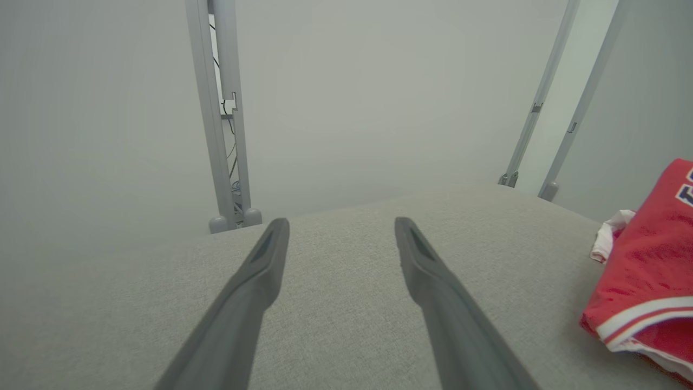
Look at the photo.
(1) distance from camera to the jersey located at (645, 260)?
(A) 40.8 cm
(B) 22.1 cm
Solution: (B) 22.1 cm
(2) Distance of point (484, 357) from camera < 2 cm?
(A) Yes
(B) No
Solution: (B) No
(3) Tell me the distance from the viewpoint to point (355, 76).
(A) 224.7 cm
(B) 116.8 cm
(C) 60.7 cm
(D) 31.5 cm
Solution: (C) 60.7 cm
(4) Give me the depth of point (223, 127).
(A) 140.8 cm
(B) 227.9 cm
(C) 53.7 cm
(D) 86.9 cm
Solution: (C) 53.7 cm
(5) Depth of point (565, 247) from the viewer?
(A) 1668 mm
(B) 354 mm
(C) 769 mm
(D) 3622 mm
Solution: (B) 354 mm
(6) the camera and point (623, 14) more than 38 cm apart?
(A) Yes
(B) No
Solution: (A) Yes
